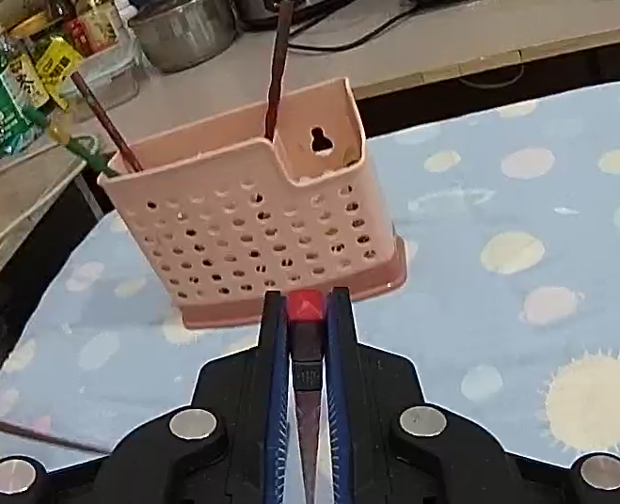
pixel [426, 434] range from camera (inches)	3
pixel [214, 232] depth (from camera) (inches)	16
estimated 3D distance, pixel [399, 416] to pixel [354, 46] (inches)	29
Distance (pixel [61, 249], pixel [423, 222]) (inches)	22
range delta pixel [354, 46] minus pixel [399, 416] (inches)	27
pixel [423, 222] z-depth (inches)	19
distance between pixel [214, 232] and pixel [483, 250] (inches)	8
depth of pixel [483, 250] (inches)	17
